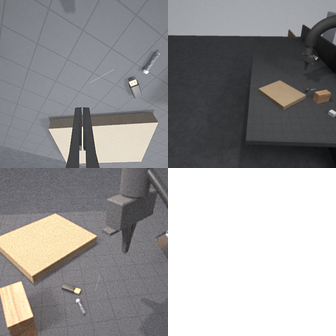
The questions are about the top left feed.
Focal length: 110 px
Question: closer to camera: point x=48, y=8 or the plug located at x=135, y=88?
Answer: point x=48, y=8

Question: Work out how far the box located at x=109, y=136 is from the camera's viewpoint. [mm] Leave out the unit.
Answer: 271

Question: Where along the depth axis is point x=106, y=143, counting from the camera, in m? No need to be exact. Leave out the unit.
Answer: 0.29

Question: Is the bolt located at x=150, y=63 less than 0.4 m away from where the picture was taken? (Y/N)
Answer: Y

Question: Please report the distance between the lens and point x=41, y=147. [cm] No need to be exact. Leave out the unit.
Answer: 36

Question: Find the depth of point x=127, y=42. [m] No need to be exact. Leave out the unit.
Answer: 0.17

